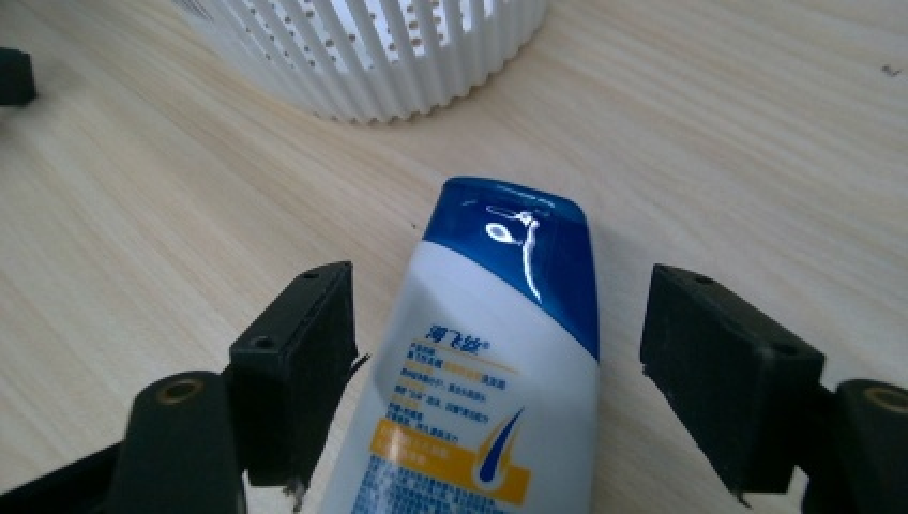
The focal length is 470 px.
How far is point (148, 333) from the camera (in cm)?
15.7
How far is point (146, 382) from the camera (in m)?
0.15
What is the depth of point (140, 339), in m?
0.16
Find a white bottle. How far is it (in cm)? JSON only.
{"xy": [472, 442], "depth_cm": 9.9}
